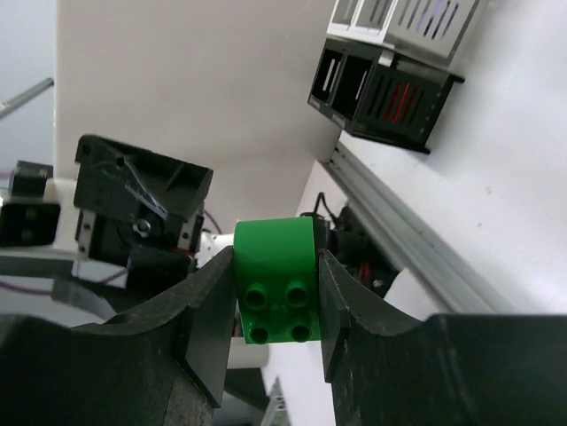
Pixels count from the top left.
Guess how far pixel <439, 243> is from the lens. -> 453 mm
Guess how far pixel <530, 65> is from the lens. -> 364 mm
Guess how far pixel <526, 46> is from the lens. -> 371 mm
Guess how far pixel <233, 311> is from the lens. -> 127 mm
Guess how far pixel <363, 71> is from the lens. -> 487 mm
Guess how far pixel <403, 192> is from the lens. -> 532 mm
